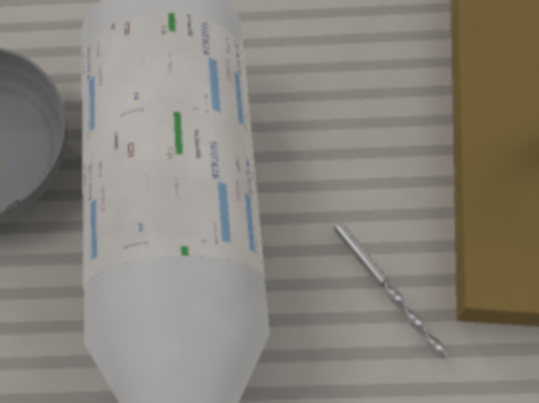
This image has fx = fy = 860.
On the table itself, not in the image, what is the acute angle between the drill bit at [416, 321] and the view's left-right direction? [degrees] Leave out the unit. 54
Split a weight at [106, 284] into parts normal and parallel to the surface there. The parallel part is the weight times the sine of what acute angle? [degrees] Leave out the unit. 41
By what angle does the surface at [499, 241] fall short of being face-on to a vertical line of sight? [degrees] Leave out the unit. 0
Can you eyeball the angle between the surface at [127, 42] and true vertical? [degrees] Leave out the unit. 71
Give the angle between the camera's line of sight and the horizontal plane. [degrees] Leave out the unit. 64
